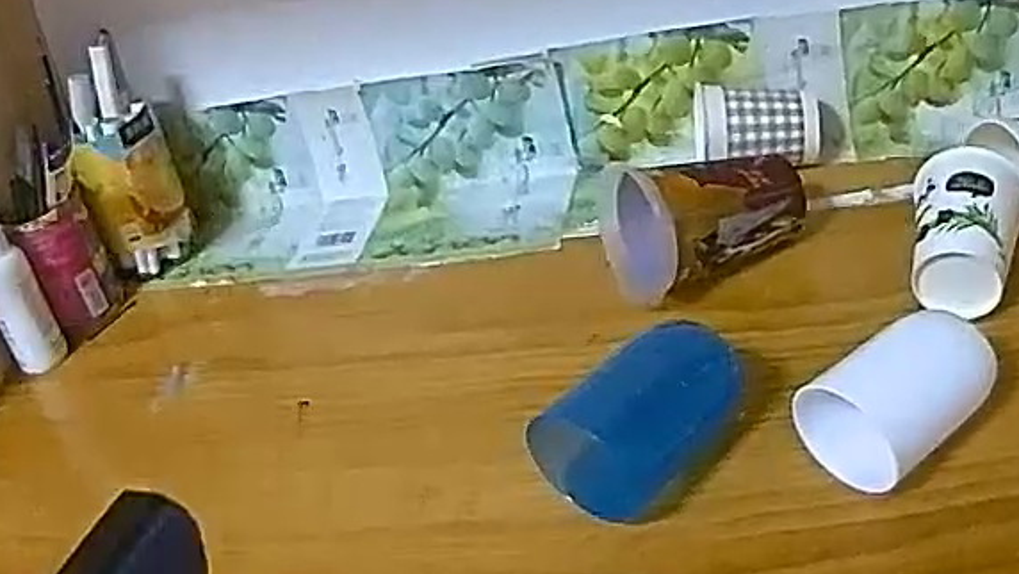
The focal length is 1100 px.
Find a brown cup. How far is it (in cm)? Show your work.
Pixel: (704, 227)
Edge pixels: (601, 241), (803, 224)
Apparent size = √((803 − 601)² + (241 − 224)²) = 203 px
Physical size ≈ 12.8 cm
Depth = focal length × physical size ÷ apparent size = 1100 × 12.8 ÷ 203 = 69.4 cm
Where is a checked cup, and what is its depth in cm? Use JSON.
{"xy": [761, 120], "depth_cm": 82.7}
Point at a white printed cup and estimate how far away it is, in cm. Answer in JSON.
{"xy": [966, 236], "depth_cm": 60.1}
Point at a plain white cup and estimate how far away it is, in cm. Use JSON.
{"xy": [895, 396], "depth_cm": 49.9}
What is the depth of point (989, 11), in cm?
77.7
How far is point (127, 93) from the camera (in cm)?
77.8
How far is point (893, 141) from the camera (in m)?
0.823
